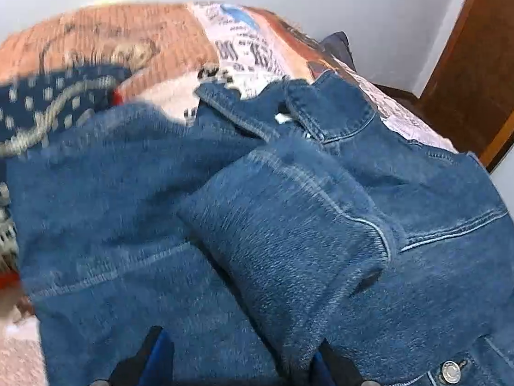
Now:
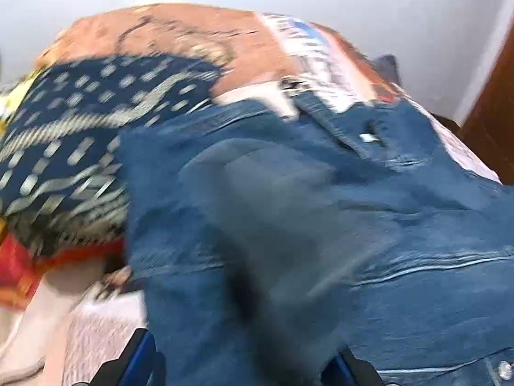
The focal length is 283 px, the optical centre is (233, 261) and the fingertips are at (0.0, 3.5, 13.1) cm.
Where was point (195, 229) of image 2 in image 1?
[77, 247]
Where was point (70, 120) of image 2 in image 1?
out of view
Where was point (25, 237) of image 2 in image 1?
out of view
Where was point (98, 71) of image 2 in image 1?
[7, 96]
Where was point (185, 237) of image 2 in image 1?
[69, 257]
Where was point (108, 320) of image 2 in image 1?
[23, 342]
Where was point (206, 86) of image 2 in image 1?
[101, 94]
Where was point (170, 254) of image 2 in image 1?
[53, 277]
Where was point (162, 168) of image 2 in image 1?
[40, 191]
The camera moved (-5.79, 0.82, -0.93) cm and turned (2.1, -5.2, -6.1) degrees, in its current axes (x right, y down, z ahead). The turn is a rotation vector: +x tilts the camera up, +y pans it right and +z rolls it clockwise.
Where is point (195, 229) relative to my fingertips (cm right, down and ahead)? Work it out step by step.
Same point in image 1: (77, 247)
Lens distortion: too large to triangulate
Depth by eye ≈ 16.4 cm
Right of the camera = (x − centre x) × depth / focal length = (195 − 233) × 16.4 / 283 = -2.2 cm
Down from the camera = (y − centre y) × depth / focal length = (229 − 261) × 16.4 / 283 = -1.9 cm
From the fingertips = (right, down, depth) − fingertips = (-2.2, -1.9, 16.4) − (0.0, 3.5, 13.1) = (-2.2, -5.4, 3.3) cm
Would the fingertips close on that exact spot? no
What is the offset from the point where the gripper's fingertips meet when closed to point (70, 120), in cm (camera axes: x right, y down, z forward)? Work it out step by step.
Same point in image 1: out of view, so can't triangulate
Depth by eye ≈ 16.6 cm
Right of the camera ≈ -12.2 cm
Down from the camera ≈ -10.5 cm
From the fingertips = (right, down, depth) − fingertips = (-12.2, -10.5, 16.6) − (0.0, 3.5, 13.1) = (-12.2, -14.0, 3.5) cm
Would the fingertips close on that exact spot? no
